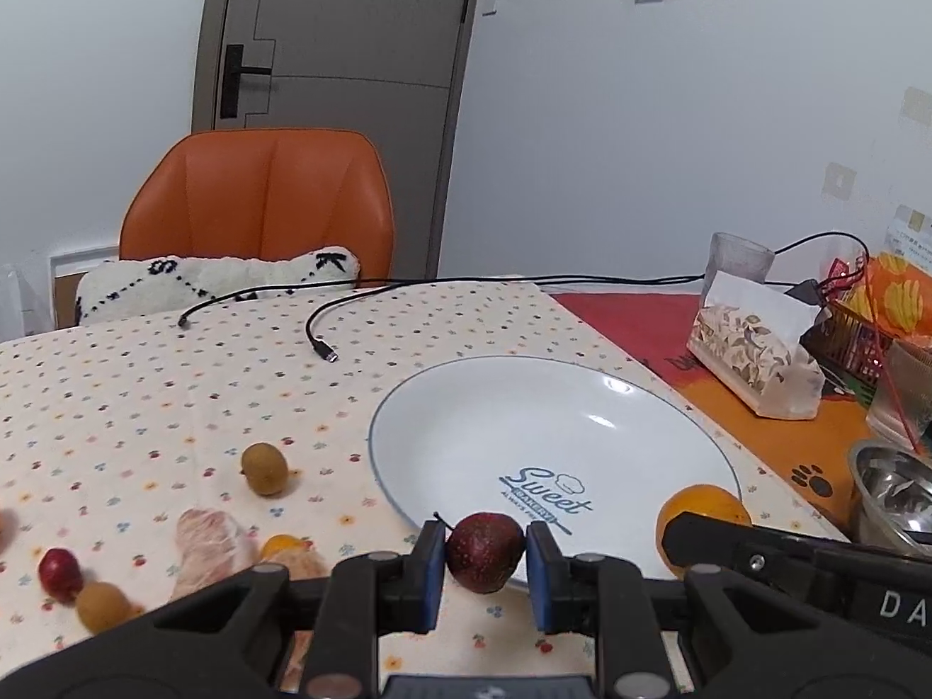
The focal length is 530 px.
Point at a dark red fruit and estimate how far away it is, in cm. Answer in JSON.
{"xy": [484, 547], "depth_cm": 14.3}
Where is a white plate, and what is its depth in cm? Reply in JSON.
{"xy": [574, 448], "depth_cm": 33.6}
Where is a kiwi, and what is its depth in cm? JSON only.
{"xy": [264, 464], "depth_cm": 25.7}
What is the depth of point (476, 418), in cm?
33.4
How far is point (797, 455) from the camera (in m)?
0.392
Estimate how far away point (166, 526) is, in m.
0.232
